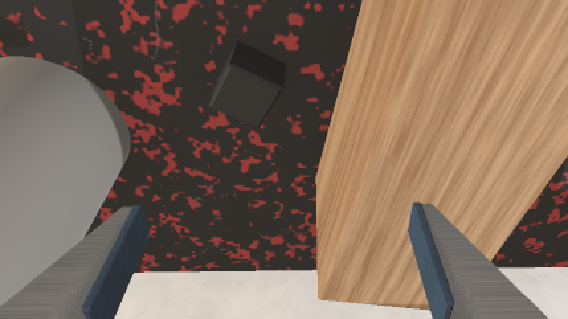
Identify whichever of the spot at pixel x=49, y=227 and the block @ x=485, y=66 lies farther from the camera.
The spot at pixel x=49, y=227

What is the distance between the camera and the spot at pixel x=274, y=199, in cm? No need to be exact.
23 cm

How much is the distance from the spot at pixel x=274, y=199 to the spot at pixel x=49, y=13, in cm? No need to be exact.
13 cm

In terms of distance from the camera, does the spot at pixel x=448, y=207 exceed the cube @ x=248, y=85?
No

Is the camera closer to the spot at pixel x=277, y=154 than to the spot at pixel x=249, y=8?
No

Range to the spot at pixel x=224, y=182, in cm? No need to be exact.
22 cm

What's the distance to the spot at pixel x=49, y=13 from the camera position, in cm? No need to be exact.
17 cm

